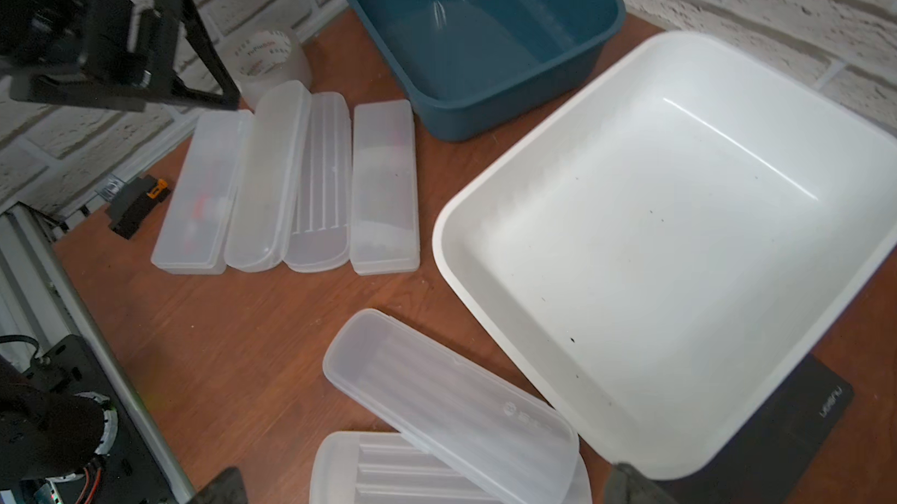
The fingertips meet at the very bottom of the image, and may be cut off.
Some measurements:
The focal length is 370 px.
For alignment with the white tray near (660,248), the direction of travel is right.
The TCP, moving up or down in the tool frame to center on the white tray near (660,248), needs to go 4 cm down.
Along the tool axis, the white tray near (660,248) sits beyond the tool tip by 26 cm.
